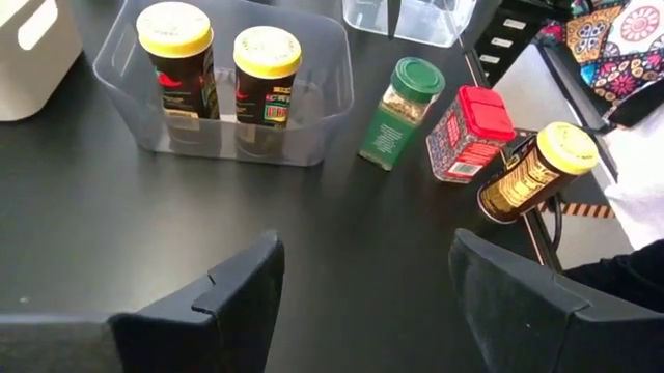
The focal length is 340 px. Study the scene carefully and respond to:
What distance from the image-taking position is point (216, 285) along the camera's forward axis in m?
0.07

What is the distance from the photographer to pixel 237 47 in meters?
0.24

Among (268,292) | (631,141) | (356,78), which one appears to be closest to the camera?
(268,292)

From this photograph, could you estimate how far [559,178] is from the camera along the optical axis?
293 mm

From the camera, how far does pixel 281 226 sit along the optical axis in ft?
0.98

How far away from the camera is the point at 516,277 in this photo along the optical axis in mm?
71

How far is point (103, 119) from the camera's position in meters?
0.32

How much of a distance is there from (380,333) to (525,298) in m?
0.22

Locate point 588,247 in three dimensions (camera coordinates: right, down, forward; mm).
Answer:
(1175, 265, 1539)

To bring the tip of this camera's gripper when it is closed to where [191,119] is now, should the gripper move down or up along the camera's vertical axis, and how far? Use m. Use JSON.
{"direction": "up", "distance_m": 0.076}

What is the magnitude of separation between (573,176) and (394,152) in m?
0.16

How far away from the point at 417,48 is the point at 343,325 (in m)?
0.42

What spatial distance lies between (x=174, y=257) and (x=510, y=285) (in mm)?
254

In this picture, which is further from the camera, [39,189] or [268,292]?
[39,189]

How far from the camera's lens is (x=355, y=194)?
1.112 ft

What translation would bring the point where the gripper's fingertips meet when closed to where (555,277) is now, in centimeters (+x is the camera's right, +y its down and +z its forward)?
(3.7, 0.0, -3.8)

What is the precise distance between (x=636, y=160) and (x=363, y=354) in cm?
217.5

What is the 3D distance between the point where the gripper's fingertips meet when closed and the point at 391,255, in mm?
210

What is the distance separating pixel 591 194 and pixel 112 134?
205.0 cm

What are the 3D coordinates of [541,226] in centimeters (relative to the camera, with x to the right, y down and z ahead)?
(22.9, 4.1, 37.1)

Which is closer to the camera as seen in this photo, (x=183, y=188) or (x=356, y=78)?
(x=183, y=188)

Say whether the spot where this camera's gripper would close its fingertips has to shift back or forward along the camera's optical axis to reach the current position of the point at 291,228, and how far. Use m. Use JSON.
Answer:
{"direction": "forward", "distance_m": 0.192}

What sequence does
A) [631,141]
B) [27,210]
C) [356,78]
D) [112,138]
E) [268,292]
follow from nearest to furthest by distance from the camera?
[268,292] → [27,210] → [112,138] → [356,78] → [631,141]

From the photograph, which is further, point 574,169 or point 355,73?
point 355,73

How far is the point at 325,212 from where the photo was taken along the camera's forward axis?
31.9 cm

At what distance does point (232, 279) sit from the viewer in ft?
0.23

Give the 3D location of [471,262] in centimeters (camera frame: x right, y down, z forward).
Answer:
(3.6, 1.9, 8.9)
